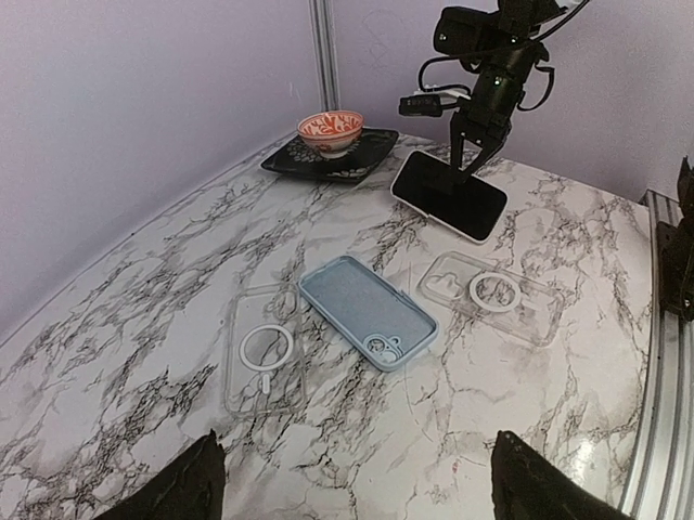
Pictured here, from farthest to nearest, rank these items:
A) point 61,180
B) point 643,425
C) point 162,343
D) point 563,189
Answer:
point 563,189 → point 61,180 → point 162,343 → point 643,425

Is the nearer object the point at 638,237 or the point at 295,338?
the point at 295,338

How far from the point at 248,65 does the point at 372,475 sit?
0.700 m

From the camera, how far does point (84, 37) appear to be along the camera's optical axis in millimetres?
355

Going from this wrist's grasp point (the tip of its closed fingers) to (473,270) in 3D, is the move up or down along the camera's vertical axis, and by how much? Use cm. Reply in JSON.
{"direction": "up", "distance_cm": 5.0}

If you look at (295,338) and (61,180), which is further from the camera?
(61,180)

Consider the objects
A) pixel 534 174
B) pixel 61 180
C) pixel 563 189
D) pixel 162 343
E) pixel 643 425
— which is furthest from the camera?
pixel 534 174

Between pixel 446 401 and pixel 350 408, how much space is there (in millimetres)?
82

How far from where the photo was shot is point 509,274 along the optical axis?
15.47 inches

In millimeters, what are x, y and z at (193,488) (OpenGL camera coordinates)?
(-39, -54, -73)

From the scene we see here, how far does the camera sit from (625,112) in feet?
1.537

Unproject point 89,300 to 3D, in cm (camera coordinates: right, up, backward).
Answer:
(-36.8, -4.6, -41.8)

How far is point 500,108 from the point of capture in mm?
381

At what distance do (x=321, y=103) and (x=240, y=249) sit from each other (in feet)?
1.717

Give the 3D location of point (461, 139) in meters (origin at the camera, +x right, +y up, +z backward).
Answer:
(0.131, 0.156, -0.415)

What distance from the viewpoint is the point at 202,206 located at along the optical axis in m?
0.558

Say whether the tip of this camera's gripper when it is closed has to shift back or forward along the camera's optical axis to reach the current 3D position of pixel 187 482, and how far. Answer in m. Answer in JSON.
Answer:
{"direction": "back", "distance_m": 0.023}

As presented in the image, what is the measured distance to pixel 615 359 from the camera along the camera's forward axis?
295mm

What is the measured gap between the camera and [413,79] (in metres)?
0.689

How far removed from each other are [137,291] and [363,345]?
1.015 feet

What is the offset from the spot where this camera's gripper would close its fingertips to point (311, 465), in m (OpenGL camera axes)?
(-0.034, -0.105, -0.169)

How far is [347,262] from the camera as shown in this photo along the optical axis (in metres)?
0.425

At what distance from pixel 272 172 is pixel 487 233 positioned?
1.242 ft

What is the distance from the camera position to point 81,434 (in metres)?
0.277

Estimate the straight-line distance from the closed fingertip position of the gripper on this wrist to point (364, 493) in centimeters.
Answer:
19.1

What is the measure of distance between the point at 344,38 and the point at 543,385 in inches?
30.54

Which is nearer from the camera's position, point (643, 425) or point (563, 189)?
point (643, 425)
